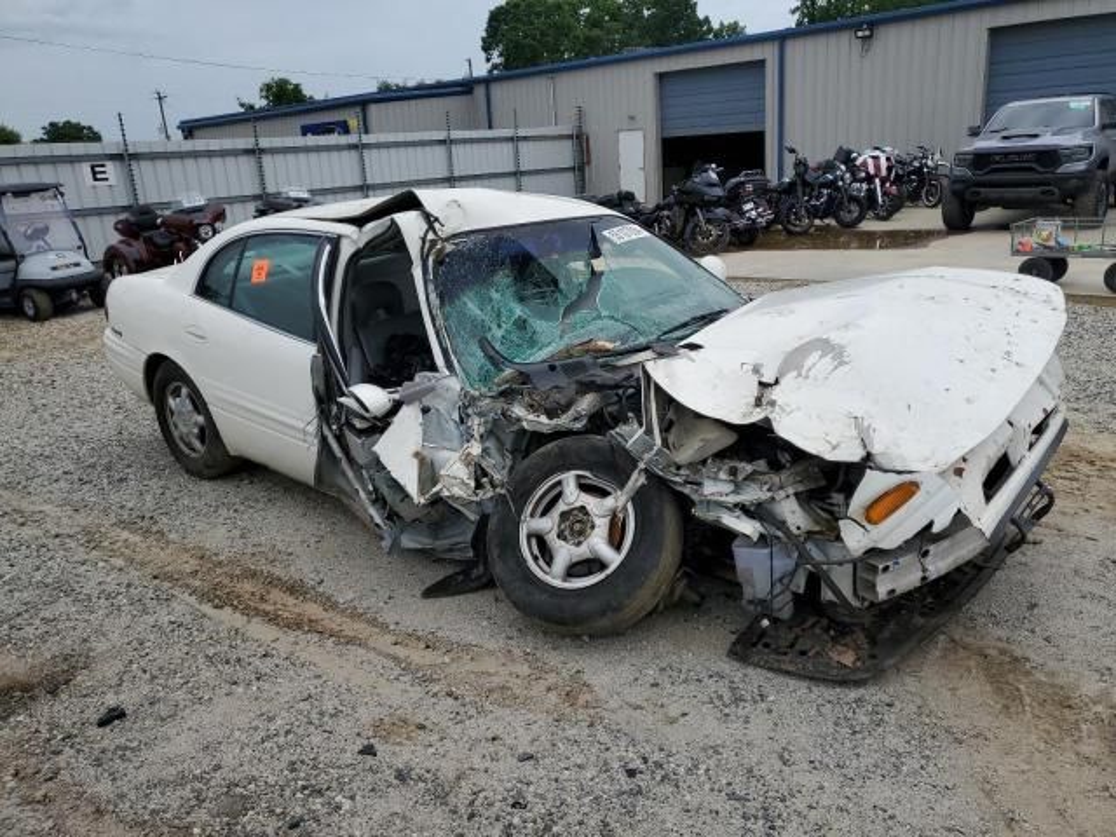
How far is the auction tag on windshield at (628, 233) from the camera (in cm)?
479.5
